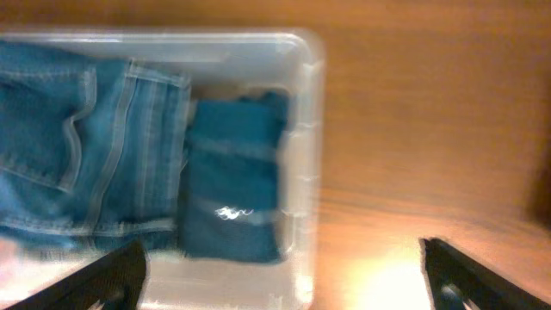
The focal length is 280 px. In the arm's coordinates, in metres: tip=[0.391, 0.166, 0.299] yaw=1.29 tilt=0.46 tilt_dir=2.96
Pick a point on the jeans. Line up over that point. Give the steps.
Jeans: at (95, 111)
Where the gripper would land: (284, 183)
Offset right in the picture ≈ -0.216 m
Offset up in the picture ≈ 0.089 m
Picture right, in the arm's axes = (cos(yaw), sin(yaw)) = (cos(1.29), sin(1.29)) = (0.277, 0.961)
Picture up, in the arm's axes = (-sin(yaw), cos(yaw)) = (-0.961, 0.277)
Move = offset right × picture right + offset up × picture up = -0.216 × (0.277, 0.961) + 0.089 × (-0.961, 0.277) = (-0.145, -0.183) m
New position = tip + move = (0.391, 0.166) + (-0.145, -0.183) = (0.246, -0.017) m
Length of the move = √((-0.145)² + (-0.183)²) = 0.233 m
Lined up before the move (within 0.02 m)? 0.233 ≥ 0.02, so no
